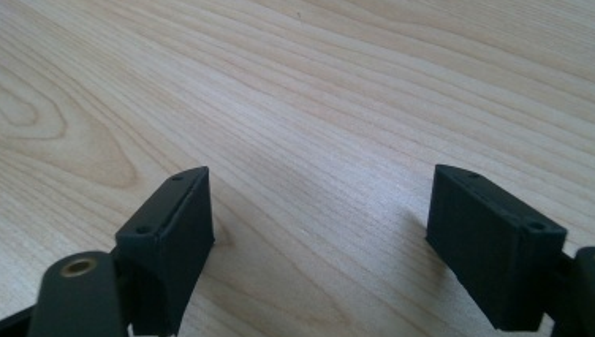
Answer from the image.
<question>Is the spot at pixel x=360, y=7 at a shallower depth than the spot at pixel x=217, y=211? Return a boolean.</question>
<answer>false</answer>
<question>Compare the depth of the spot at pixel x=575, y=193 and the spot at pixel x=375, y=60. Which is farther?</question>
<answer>the spot at pixel x=375, y=60</answer>
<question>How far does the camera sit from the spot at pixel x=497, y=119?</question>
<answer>142 mm</answer>
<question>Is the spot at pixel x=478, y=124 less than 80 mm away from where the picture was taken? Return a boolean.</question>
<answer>false</answer>
